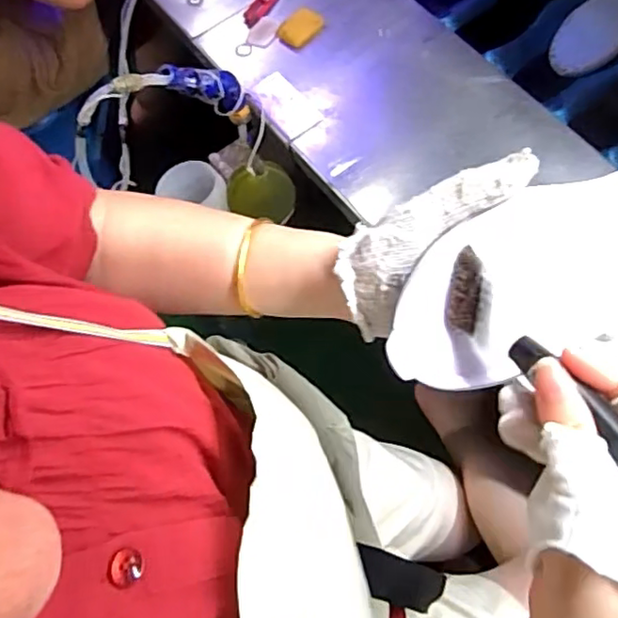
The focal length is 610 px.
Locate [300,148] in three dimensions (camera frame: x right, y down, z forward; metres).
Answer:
(-0.008, -0.175, 0.644)

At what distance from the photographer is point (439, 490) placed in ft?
2.211

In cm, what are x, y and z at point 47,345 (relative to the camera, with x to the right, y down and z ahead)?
(-10.4, 1.3, 26.1)

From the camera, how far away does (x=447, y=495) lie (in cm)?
68.1

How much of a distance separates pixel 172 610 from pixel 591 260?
0.243 meters

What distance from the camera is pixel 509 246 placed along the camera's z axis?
1.008ft

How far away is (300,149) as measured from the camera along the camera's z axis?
25.28 inches

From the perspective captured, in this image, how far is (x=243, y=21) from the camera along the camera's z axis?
705mm

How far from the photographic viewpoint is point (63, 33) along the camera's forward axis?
873 millimetres

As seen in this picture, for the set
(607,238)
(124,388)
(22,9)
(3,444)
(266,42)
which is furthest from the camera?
(22,9)

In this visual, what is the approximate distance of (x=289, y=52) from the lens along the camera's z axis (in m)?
0.685

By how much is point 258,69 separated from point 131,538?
0.572 metres

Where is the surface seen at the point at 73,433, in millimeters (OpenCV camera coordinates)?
(-85, 44, 242)

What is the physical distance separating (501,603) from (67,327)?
1.376 feet

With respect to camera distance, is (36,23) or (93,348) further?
(36,23)

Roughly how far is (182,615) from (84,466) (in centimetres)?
6.5

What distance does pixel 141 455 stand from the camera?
257mm

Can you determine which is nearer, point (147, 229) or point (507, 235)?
point (507, 235)

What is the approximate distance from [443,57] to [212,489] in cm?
55.6

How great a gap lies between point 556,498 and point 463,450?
0.484 meters

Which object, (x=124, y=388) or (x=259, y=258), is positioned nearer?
(x=124, y=388)

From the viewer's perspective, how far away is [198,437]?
0.277m

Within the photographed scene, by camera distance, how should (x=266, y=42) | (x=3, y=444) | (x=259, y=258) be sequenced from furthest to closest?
(x=266, y=42), (x=259, y=258), (x=3, y=444)
